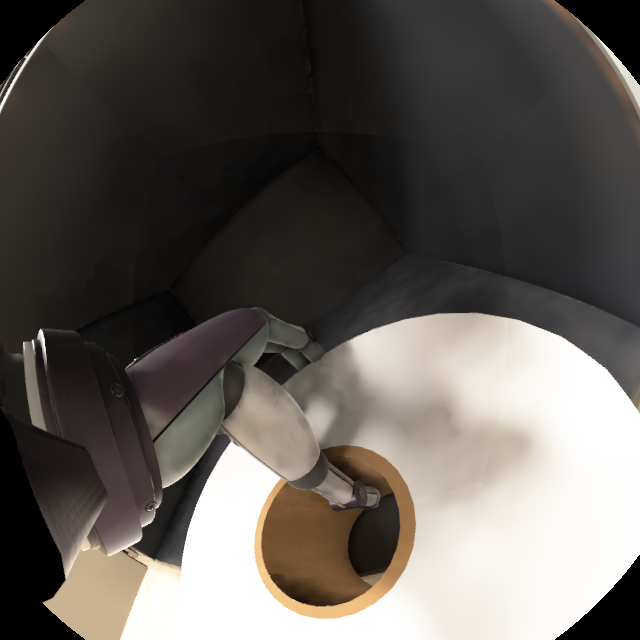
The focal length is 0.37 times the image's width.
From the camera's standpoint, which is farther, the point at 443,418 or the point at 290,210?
the point at 290,210

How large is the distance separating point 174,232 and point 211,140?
24.3cm

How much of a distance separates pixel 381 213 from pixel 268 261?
34.9 cm

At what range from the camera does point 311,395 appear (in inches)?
6.22

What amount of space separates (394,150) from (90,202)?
0.418 meters

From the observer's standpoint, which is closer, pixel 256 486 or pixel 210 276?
pixel 256 486

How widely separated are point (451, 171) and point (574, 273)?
0.560 feet

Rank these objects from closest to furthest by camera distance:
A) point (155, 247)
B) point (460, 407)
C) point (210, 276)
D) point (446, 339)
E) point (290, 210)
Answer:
1. point (460, 407)
2. point (446, 339)
3. point (155, 247)
4. point (290, 210)
5. point (210, 276)

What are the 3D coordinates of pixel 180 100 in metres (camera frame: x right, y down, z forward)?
(-0.155, -0.245, 0.152)

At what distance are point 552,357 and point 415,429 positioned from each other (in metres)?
0.065

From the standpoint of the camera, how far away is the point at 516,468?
0.154ft

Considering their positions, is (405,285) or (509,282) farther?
(405,285)

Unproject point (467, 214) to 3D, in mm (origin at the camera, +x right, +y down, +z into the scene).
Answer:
(187, -134, 242)

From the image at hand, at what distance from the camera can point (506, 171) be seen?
0.132m

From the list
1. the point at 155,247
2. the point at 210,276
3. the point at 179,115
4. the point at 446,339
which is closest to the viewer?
the point at 446,339

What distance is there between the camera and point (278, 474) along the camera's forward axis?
8.5 centimetres

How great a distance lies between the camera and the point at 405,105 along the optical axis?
17.2 centimetres

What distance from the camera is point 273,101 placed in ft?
0.864

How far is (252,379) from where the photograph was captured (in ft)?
0.265

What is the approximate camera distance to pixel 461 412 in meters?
0.078

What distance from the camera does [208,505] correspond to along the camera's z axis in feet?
0.416

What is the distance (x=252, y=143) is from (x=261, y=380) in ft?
1.493

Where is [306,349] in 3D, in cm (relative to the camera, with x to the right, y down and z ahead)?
(-1.0, 2.2, 18.1)
